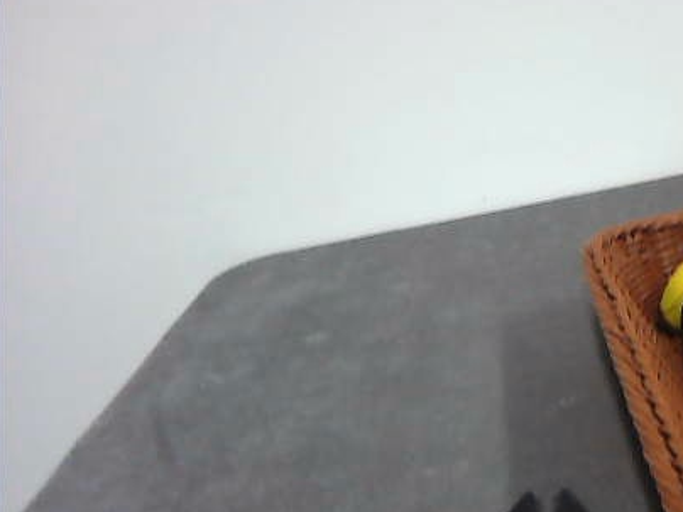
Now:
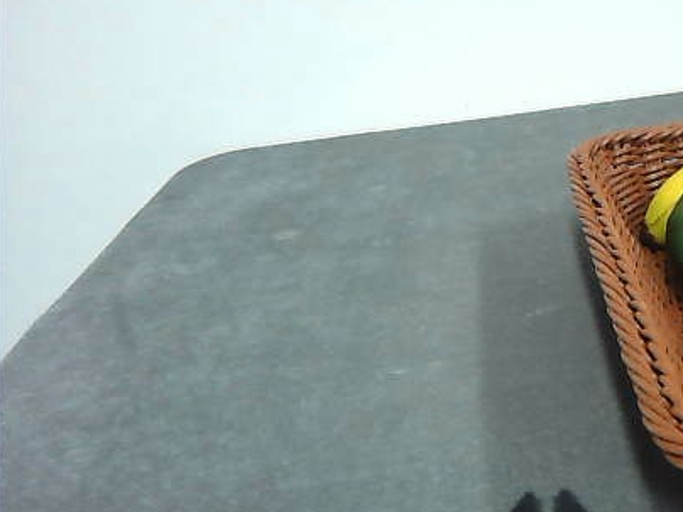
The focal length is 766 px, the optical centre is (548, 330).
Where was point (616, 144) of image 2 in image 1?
[628, 234]
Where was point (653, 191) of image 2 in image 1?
[667, 277]
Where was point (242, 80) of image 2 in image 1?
[270, 190]
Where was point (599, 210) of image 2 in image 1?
[614, 303]
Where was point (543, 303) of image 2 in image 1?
[566, 394]
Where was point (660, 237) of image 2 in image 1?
[676, 323]
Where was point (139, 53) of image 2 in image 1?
[172, 172]
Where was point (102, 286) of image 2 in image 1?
[141, 400]
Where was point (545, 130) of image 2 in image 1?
[559, 218]
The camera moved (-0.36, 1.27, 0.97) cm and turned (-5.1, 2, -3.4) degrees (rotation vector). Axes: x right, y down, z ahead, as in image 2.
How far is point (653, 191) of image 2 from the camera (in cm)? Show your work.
In image 1: (667, 277)
Lens distortion: small
Corrected for the turn = (667, 277) rotated by (5.1, -2, 3.4) degrees = (646, 215)
Disparity in y = 215 − 191 = 24 px
Pixels from centre = 215 − 330 = -115 px
Depth = (focal length × move down − pixels from centre × move ahead) / disparity = (766 × 1.27 − (-115) × 0.97) / 24 = (972.82 − (-111.55)) / 24 = 1084.37 / 24 = 45.2 cm
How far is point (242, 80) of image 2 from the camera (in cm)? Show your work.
In image 1: (270, 190)
Lens distortion: small
Corrected for the turn = (270, 190) rotated by (5.1, -2, 3.4) degrees = (244, 98)
Disparity in y = 98 − 80 = 18 px
Pixels from centre = 98 − 330 = -232 px
Depth = (focal length × move down − pixels from centre × move ahead) / disparity = (766 × 1.27 − (-232) × 0.97) / 18 = (972.82 − (-225.04)) / 18 = 1197.86 / 18 = 66.5 cm
